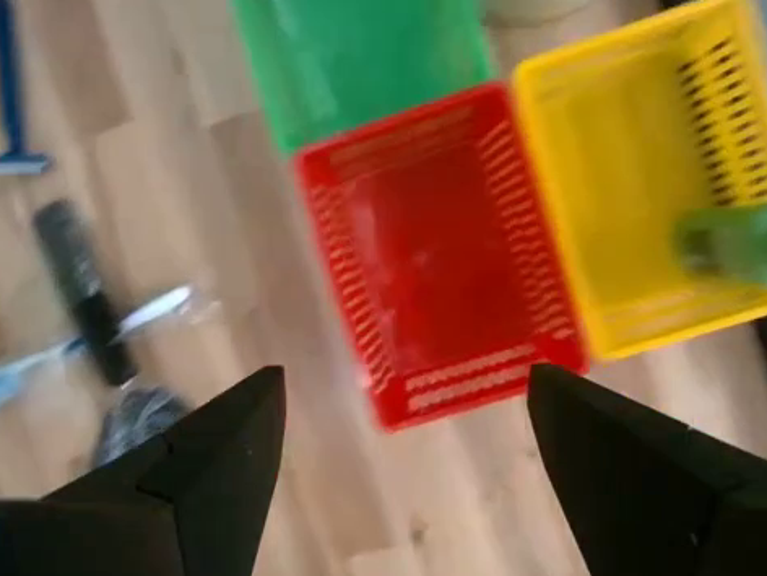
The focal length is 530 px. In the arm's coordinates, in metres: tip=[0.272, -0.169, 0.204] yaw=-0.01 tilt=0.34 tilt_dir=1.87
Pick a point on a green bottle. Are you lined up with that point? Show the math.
Green bottle: at (762, 243)
Going straight down, the gripper lands at: (421, 309)
Gap right in the image ≈ 0.150 m
Gap up in the image ≈ 0.035 m
Image right, in the arm's axes = (cos(yaw), sin(yaw)) = (cos(-0.01), sin(-0.01)) = (1.000, -0.010)
Image up, in the arm's axes = (-sin(yaw), cos(yaw)) = (0.010, 1.000)
Move = gap right · image right + gap up · image up = 0.150 · (1.000, -0.010) + 0.035 · (0.010, 1.000) = (0.150, 0.034) m
New position = tip + move = (0.272, -0.169) + (0.150, 0.034) = (0.422, -0.135) m
Length of the move = √(0.150² + 0.034²) = 0.154 m
Lined up (within 0.02 m)? 0.154 ≥ 0.02, so no
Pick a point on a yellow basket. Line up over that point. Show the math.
Yellow basket: at (632, 179)
Going straight down, the gripper lands at: (421, 309)
Gap right in the image ≈ 0.122 m
Gap up in the image ≈ 0.076 m
Image right, in the arm's axes = (cos(yaw), sin(yaw)) = (cos(-0.01), sin(-0.01)) = (1.000, -0.010)
Image up, in the arm's axes = (-sin(yaw), cos(yaw)) = (0.010, 1.000)
Move = gap right · image right + gap up · image up = 0.122 · (1.000, -0.010) + 0.076 · (0.010, 1.000) = (0.123, 0.075) m
New position = tip + move = (0.272, -0.169) + (0.123, 0.075) = (0.395, -0.094) m
Length of the move = √(0.123² + 0.075²) = 0.144 m
Lined up before the move (within 0.02 m)? 0.144 ≥ 0.02, so no
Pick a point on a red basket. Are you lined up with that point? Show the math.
Red basket: at (437, 253)
Going straight down, the gripper lands at: (421, 309)
Gap right in the image ≈ 0.010 m
Gap up in the image ≈ 0.034 m
Image right, in the arm's axes = (cos(yaw), sin(yaw)) = (cos(-0.01), sin(-0.01)) = (1.000, -0.010)
Image up, in the arm's axes = (-sin(yaw), cos(yaw)) = (0.010, 1.000)
Move = gap right · image right + gap up · image up = 0.010 · (1.000, -0.010) + 0.034 · (0.010, 1.000) = (0.010, 0.034) m
New position = tip + move = (0.272, -0.169) + (0.010, 0.034) = (0.282, -0.135) m
Length of the move = √(0.010² + 0.034²) = 0.035 m
Lined up (within 0.02 m)? 0.035 ≥ 0.02, so no
